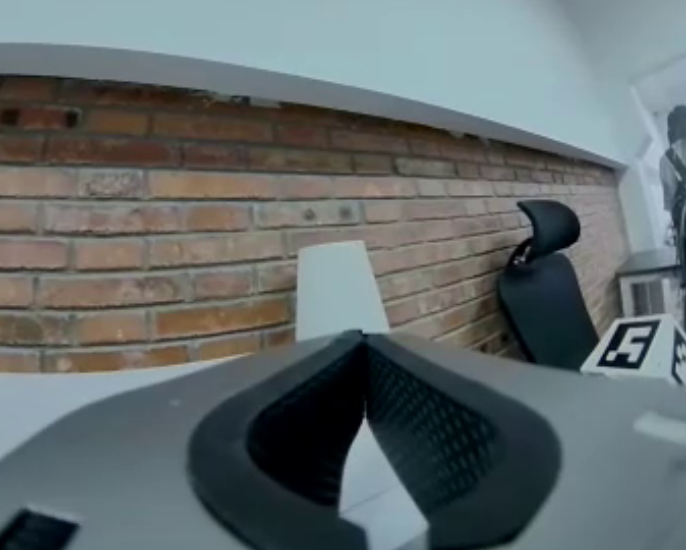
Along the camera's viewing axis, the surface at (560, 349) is 84.0 cm out.
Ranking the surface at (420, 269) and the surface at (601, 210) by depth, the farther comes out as the surface at (601, 210).
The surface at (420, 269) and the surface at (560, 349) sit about 53.3 cm from each other.
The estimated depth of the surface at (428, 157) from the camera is 79.2 cm.
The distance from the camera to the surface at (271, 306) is 57.8 cm.
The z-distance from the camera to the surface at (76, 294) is 41.8 cm.
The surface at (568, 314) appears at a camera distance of 91.2 cm.
